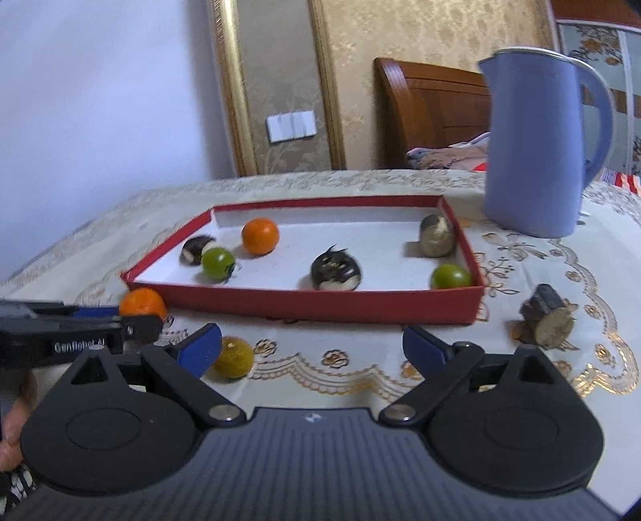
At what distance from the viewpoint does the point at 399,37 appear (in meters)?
1.031

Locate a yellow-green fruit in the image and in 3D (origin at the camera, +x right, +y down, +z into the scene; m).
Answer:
[233,356], at (-0.049, 0.063, 0.174)

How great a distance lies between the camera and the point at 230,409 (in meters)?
0.058

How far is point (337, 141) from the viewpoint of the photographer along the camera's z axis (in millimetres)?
1053

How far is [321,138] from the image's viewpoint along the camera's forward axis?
1.027 meters

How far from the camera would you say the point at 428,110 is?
3.647 ft

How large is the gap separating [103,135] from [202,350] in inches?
40.04

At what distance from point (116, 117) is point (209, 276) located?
34.14 inches

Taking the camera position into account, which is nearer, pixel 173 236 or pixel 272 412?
pixel 272 412

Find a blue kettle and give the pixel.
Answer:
[540, 148]

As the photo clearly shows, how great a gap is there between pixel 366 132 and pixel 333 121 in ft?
0.602

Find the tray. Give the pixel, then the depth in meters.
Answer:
[320,306], 0.210 meters

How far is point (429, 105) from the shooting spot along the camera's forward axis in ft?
3.645

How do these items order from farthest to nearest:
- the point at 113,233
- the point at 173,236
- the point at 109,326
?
the point at 113,233, the point at 173,236, the point at 109,326

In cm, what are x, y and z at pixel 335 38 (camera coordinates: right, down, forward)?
(8.5, -83.9, 93.3)

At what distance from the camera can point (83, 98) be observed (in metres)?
0.664

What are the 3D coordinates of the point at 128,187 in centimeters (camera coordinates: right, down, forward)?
(-63.0, -23.2, 86.1)

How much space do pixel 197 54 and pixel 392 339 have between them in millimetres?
1062

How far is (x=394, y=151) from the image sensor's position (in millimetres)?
1142

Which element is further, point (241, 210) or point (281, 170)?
point (281, 170)
